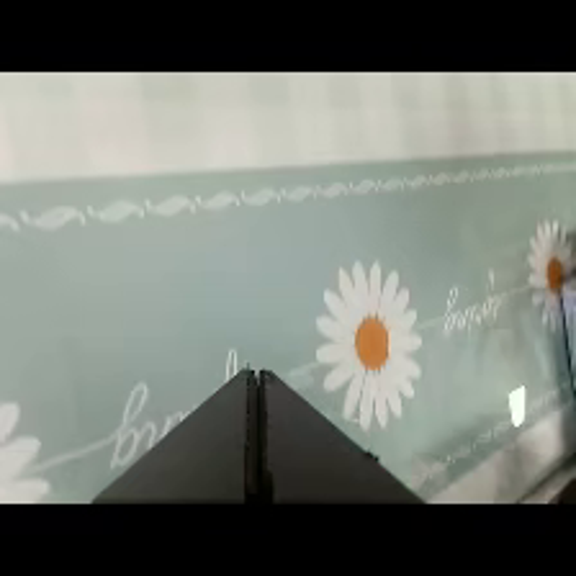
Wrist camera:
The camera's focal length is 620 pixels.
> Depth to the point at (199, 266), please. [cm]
36.3 cm
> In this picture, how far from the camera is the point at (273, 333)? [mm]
395 mm
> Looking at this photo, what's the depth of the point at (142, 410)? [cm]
33.3 cm
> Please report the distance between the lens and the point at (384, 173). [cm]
47.7 cm
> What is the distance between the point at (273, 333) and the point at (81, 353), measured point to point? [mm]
128 mm
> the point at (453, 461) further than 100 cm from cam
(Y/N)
N
